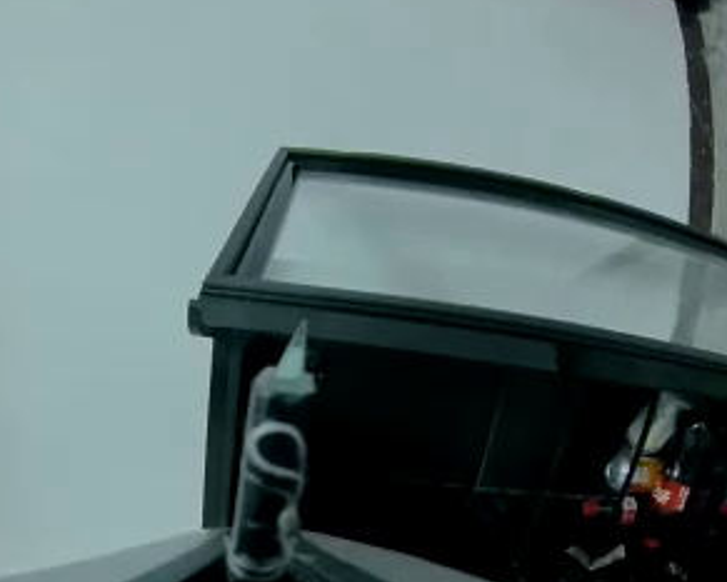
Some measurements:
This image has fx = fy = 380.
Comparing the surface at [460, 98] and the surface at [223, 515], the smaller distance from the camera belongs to the surface at [223, 515].
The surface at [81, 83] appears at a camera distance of 0.738 meters.
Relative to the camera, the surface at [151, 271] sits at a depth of 0.772 meters.
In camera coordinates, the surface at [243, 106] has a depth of 0.770 meters.
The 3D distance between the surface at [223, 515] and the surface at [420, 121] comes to 0.804 meters.
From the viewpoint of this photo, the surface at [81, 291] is 0.762 meters away.
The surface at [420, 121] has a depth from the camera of 0.797 meters.
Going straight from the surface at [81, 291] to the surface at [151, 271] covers 0.209 meters.
